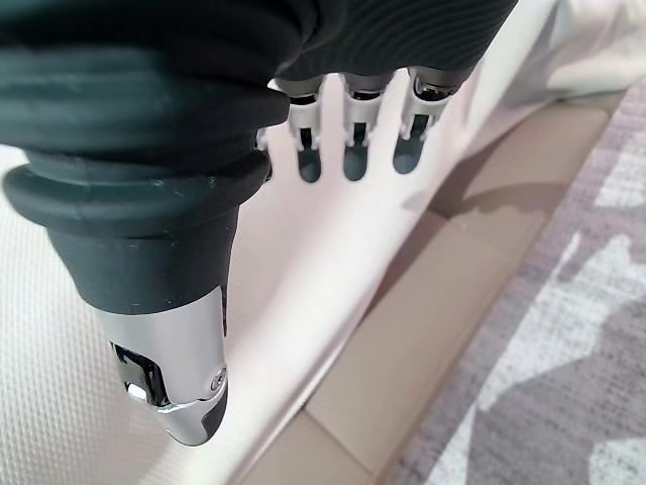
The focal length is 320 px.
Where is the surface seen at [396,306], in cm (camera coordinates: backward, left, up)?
(-29.5, -8.1, -4.5)

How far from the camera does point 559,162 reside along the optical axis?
1.144ft

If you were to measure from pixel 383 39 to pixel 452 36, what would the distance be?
0.023 m

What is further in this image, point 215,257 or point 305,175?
point 305,175

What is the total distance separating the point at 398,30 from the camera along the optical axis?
0.090 metres

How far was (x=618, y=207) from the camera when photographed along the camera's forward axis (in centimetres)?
53.8

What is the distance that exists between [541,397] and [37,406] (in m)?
0.532

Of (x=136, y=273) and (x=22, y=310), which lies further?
(x=22, y=310)

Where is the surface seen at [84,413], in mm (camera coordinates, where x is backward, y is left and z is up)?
(-177, 124, -86)

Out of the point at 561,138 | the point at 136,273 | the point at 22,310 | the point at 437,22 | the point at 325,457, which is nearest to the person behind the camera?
the point at 136,273

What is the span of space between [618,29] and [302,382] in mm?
538

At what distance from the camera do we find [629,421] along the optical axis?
14.72 inches

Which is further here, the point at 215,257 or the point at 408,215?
the point at 408,215

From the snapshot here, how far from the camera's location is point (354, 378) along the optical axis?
27.5 centimetres

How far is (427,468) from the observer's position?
425 millimetres

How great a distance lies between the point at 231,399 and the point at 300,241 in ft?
0.403

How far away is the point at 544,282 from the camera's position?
1.684 feet

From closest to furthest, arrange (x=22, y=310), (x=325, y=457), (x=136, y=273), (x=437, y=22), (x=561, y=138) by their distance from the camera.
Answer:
(x=136, y=273) → (x=437, y=22) → (x=22, y=310) → (x=325, y=457) → (x=561, y=138)

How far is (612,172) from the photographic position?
0.571m

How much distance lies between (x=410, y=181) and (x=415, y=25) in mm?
185

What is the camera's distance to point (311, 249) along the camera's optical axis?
0.236 meters

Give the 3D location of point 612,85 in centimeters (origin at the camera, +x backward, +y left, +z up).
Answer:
(-37.6, -36.3, 20.7)

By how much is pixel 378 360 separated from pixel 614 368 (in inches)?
14.56
